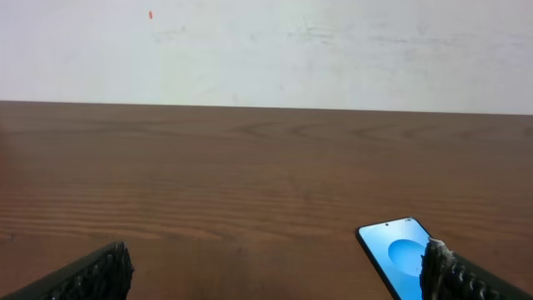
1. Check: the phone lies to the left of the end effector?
No
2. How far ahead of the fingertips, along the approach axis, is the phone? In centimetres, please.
17.1
